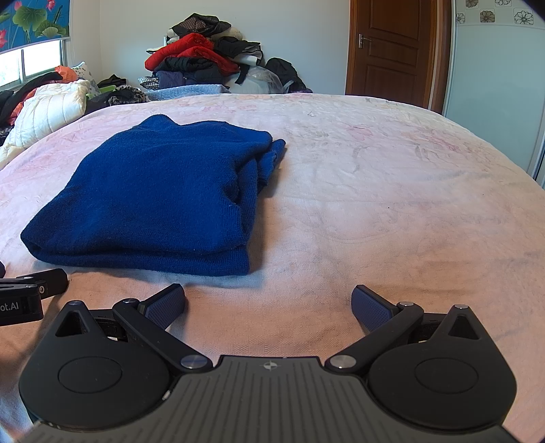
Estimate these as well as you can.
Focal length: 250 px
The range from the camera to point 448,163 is 12.5 inches.
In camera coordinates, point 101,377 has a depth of 1.7 inches.
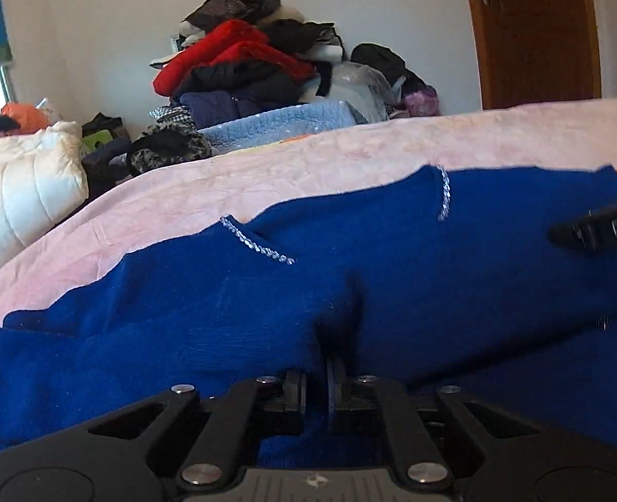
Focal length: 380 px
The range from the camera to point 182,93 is 59.8 inches.
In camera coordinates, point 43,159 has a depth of 18.3 inches.
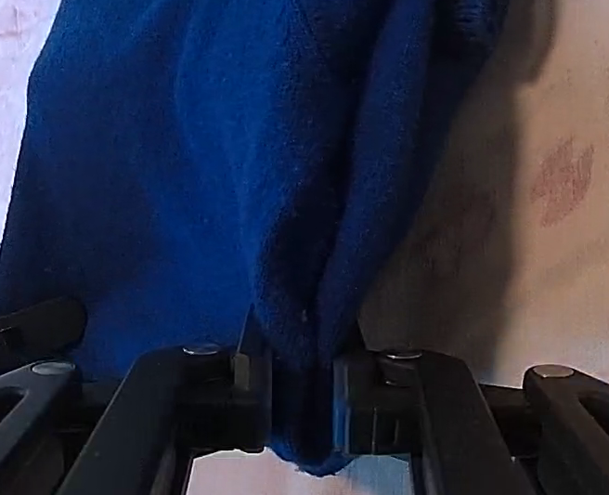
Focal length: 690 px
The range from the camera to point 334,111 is 5.2 inches.
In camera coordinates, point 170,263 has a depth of 7.8 inches.
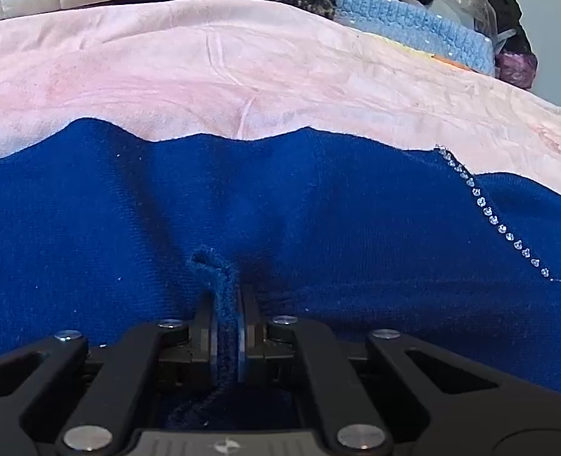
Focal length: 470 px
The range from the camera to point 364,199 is 8.7 inches.
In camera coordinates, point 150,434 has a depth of 2.4 inches.
